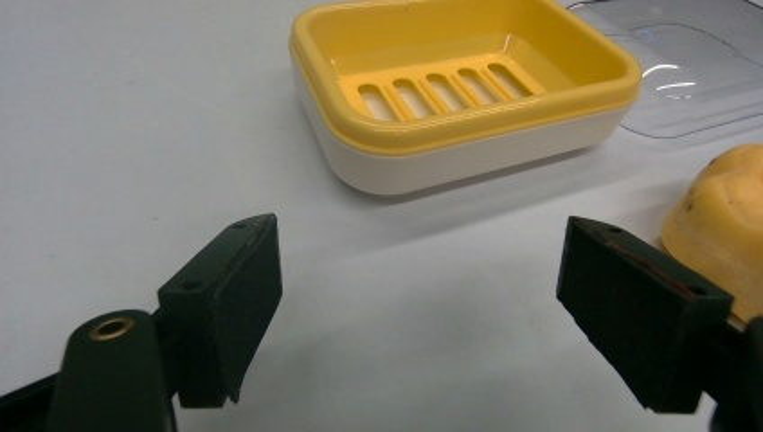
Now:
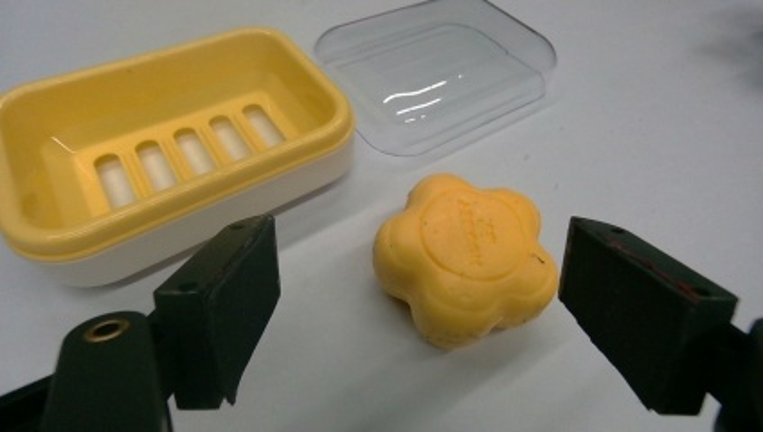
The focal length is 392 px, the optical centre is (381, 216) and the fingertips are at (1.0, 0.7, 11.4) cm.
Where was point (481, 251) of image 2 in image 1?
out of view
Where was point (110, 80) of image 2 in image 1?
[390, 13]
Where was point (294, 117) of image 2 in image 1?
[543, 79]
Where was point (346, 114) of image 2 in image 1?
[637, 70]
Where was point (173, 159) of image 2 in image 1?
[431, 97]
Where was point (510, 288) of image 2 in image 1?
out of view
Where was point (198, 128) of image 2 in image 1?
[450, 76]
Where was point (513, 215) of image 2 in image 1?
out of view
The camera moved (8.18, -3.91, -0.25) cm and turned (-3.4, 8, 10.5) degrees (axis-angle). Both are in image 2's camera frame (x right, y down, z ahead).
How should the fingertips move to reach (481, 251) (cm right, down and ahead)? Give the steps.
Same point in image 1: out of view, so can't triangulate
Depth by eye ≈ 13.0 cm
Right of the camera = (x - centre x) * depth / focal length = (481 - 381) * 13.0 / 392 = 3.3 cm
Down from the camera = (y - centre y) * depth / focal length = (251 - 216) * 13.0 / 392 = 1.2 cm
Offset = (right, down, depth) - fingertips = (3.3, 1.2, 13.0) - (1.0, 0.7, 11.4) = (2.3, 0.5, 1.6) cm
Would the fingertips close on that exact spot? maybe
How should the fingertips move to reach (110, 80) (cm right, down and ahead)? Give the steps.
Same point in image 1: (390, 13)
Lens distortion: small
With the camera's turn undone = (390, 13) rotated by (3.4, -8, -10.5) degrees = (293, -13)
Disparity in x = 293 - 110 = 183 px
Pixels from centre = 293 - 381 = -88 px
Depth = (focal length * move right - pixels from centre * move ahead) / disparity = (392 * 8.18 - (-88) * (-0.25)) / 183 = (3206.56 - 22) / 183 = 3184.56 / 183 = 17.4 cm
Right of the camera ≈ -12.2 cm
Down from the camera ≈ -6.1 cm
Offset = (right, down, depth) - fingertips = (-12.2, -6.1, 17.4) - (1.0, 0.7, 11.4) = (-13.2, -6.8, 6.0) cm
Would the fingertips close on that exact spot? no
